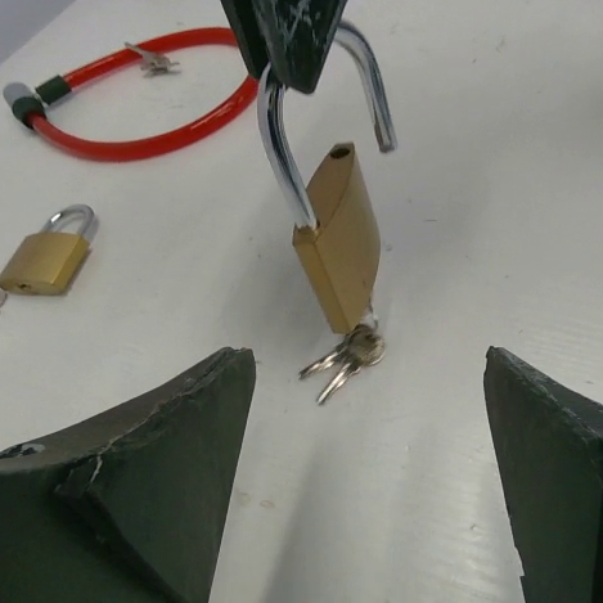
- Okay, and how long is the padlock at pixel x=44, y=265? Roughly is fine.
- About 7 cm.
- Roughly how far is the padlock at pixel x=44, y=265 from the shackle at pixel x=349, y=37 in the actual scene? Roughly is fine.
- About 26 cm.
